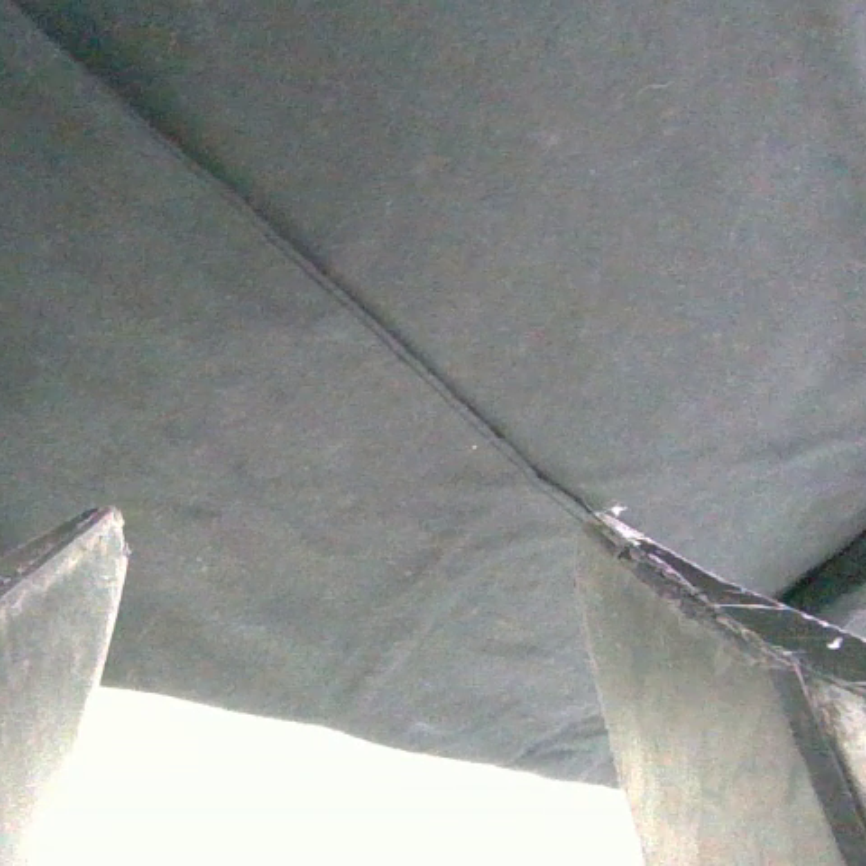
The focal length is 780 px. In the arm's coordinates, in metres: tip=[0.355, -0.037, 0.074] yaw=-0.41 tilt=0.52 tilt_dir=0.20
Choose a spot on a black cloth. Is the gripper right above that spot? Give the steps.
Black cloth: at (506, 262)
Going straight down, the gripper lands at: (243, 397)
Error right in the image ≈ 0.072 m
Error up in the image ≈ 0.024 m
Image right, in the arm's axes = (cos(yaw), sin(yaw)) = (cos(-0.41), sin(-0.41)) = (0.917, -0.399)
Image up, in the arm's axes = (-sin(yaw), cos(yaw)) = (0.399, 0.917)
Move = error right × image right + error up × image up = 0.072 × (0.917, -0.399) + 0.024 × (0.399, 0.917) = (0.076, -0.007) m
Target = tip + move = (0.355, -0.037) + (0.076, -0.007) = (0.431, -0.044) m
Distance to move = √(0.076² + (-0.007)²) = 0.076 m
Lined up (within 0.02 m)? 0.076 ≥ 0.02, so no
